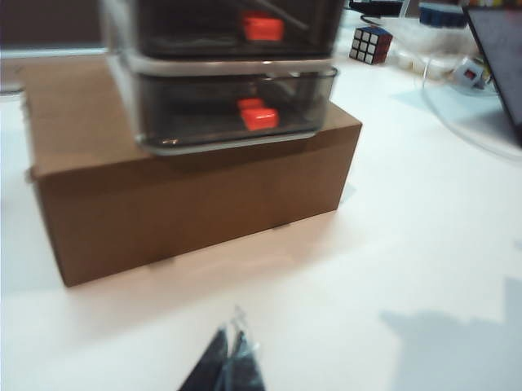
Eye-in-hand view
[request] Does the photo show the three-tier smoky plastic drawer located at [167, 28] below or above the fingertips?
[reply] above
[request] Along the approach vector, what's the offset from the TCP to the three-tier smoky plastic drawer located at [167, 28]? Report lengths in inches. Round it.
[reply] 6 inches
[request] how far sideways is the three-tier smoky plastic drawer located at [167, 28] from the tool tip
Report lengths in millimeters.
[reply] left by 45 millimeters
